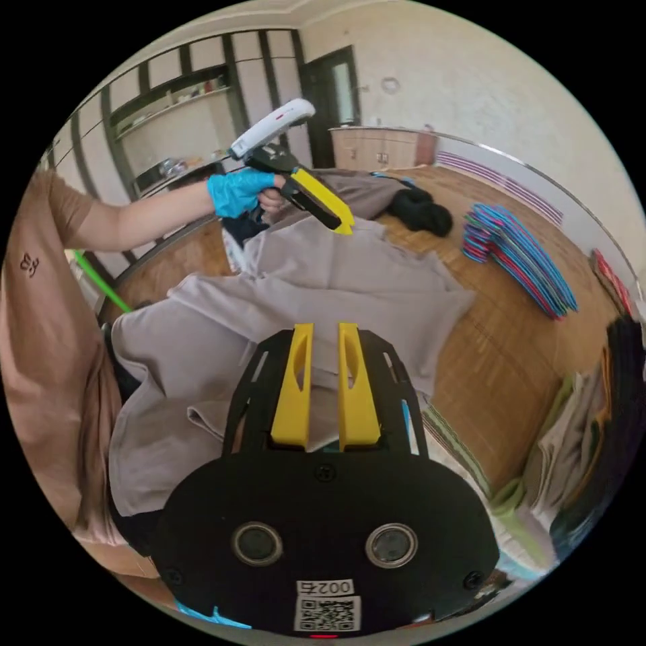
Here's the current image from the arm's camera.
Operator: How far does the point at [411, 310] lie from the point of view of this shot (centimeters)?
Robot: Approximately 49.9 centimeters.
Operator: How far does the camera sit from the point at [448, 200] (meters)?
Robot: Approximately 1.139 meters.
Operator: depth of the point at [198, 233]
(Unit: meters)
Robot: Approximately 3.645 meters.
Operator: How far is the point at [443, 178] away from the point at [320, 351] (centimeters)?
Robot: Approximately 269.0 centimeters.
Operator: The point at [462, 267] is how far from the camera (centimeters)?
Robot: Approximately 65.2 centimeters.
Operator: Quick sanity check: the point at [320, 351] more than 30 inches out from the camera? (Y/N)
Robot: N.
